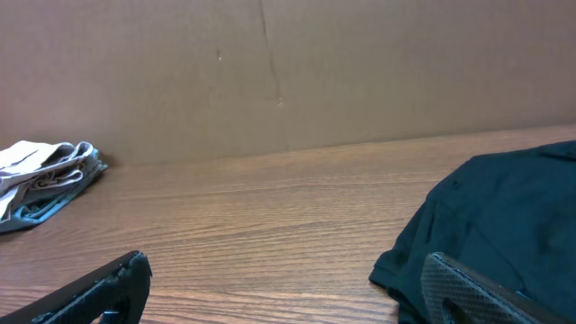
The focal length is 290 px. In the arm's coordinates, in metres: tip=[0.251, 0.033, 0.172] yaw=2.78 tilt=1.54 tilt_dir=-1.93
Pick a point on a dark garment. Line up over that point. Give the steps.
Dark garment: pixel (495, 217)
Going straight down, the gripper lands: below the image
Gap right in the image ≈ 0.205 m
Gap up in the image ≈ 0.189 m
Image right, in the arm's axes = (cos(yaw), sin(yaw)) = (cos(2.78), sin(2.78)) = (-0.935, 0.354)
Image up, in the arm's axes = (-sin(yaw), cos(yaw)) = (-0.354, -0.935)
Move = gap right · image right + gap up · image up = 0.205 · (-0.935, 0.354) + 0.189 · (-0.354, -0.935) = (-0.259, -0.104) m
Target = tip + move = (0.251, 0.033) + (-0.259, -0.104) = (-0.008, -0.071) m
Distance to move = √((-0.259)² + (-0.104)²) = 0.279 m
Lined up to begin with (within 0.02 m)? 0.279 ≥ 0.02, so no
